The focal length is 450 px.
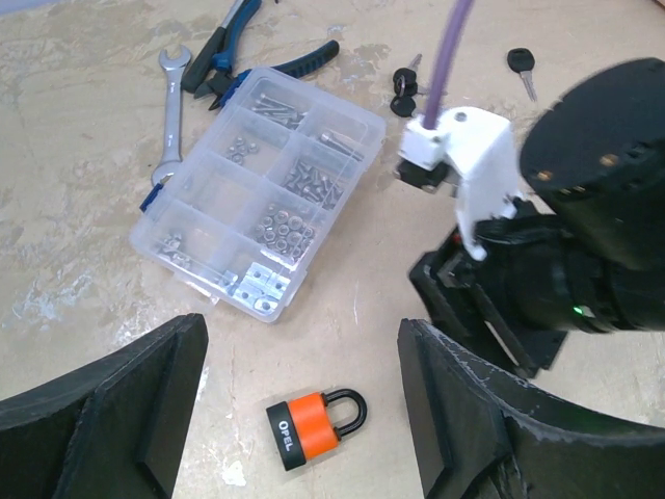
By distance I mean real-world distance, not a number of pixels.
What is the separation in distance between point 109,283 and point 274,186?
0.536 feet

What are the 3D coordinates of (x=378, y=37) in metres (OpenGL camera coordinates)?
(0.049, 0.225, -0.475)

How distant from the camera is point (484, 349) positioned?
0.843ft

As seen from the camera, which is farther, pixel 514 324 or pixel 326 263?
pixel 326 263

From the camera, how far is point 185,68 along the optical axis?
0.452 m

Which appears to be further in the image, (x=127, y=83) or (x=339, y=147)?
(x=127, y=83)

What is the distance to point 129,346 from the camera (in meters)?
0.108

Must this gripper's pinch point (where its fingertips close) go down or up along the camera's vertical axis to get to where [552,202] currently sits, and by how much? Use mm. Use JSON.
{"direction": "up", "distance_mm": 42}

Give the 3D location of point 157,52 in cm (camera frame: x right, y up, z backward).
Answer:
(-18.3, 20.6, -46.2)

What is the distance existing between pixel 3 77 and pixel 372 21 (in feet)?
1.273

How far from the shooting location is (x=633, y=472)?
0.044m

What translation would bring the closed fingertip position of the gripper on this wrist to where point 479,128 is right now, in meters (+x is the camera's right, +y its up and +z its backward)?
(0.082, 0.084, -0.070)

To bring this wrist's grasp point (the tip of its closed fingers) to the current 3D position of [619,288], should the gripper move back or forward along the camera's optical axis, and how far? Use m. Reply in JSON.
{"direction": "forward", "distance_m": 0.046}

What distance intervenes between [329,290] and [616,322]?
0.714 feet

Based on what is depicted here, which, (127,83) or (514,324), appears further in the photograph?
(127,83)

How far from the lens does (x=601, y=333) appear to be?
0.217 metres

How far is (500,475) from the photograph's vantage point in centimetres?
6.8

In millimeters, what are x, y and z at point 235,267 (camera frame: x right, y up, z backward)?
(-74, -14, -338)

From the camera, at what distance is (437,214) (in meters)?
0.404

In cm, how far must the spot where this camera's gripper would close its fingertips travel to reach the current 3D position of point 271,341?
22.2

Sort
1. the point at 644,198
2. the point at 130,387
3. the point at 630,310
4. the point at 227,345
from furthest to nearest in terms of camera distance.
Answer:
the point at 227,345 → the point at 630,310 → the point at 644,198 → the point at 130,387

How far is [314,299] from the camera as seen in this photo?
37.4cm

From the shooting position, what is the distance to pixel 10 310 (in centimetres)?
36.3

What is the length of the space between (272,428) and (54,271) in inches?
9.14

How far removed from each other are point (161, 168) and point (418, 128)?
10.82 inches

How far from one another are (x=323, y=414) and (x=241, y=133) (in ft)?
0.782

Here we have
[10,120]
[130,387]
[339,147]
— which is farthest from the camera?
[10,120]
